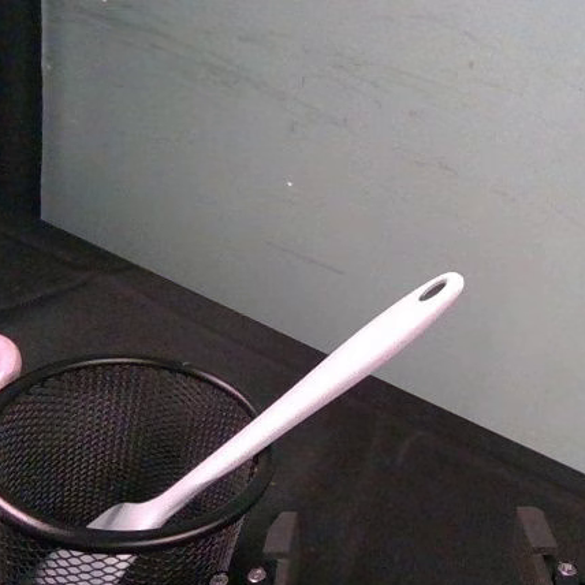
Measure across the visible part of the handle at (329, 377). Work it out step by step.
True size ≈ 12.9 cm
Endpoints: (162, 503), (462, 278)
Size in the image = sqrt((462 - 162)^2 + (503 - 278)^2) = 375 px
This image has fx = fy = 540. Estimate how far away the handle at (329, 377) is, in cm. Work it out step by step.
Distance from the camera = focal length * true size / size in the image = 540 * 12.9 / 375 = 18.6 cm
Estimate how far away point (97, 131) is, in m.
0.793
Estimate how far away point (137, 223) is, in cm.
82.9
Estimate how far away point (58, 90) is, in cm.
79.1
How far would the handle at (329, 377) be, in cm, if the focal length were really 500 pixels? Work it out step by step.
Distance from the camera = focal length * true size / size in the image = 500 * 12.9 / 375 = 17.2 cm
